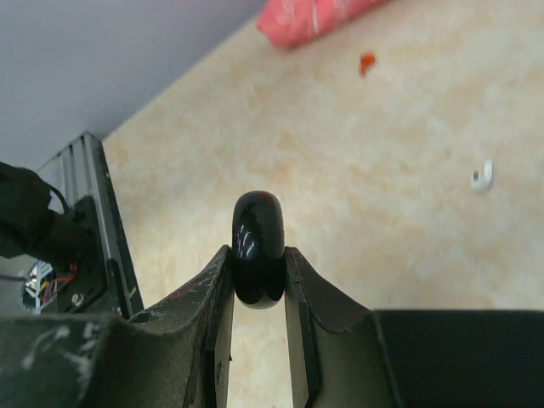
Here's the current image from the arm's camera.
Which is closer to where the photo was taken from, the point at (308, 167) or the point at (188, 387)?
Looks like the point at (188, 387).
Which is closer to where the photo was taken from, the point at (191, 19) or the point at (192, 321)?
Looks like the point at (192, 321).
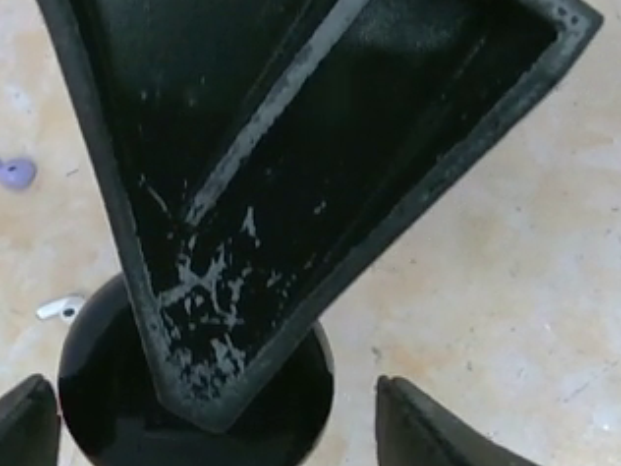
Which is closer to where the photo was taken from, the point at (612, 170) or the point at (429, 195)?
Looks like the point at (429, 195).
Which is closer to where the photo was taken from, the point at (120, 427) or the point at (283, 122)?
Looks like the point at (283, 122).
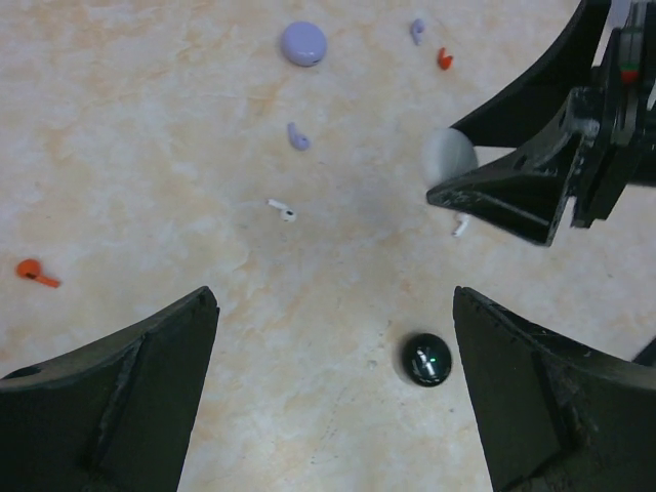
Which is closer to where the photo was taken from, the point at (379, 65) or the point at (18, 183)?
Looks like the point at (18, 183).
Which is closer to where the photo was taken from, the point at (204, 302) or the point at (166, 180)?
Looks like the point at (204, 302).
